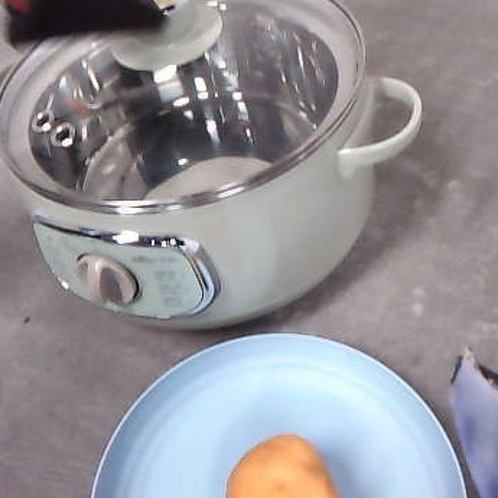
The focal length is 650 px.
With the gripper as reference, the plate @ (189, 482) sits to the left.
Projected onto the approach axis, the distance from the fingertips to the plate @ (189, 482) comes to 190 millimetres.
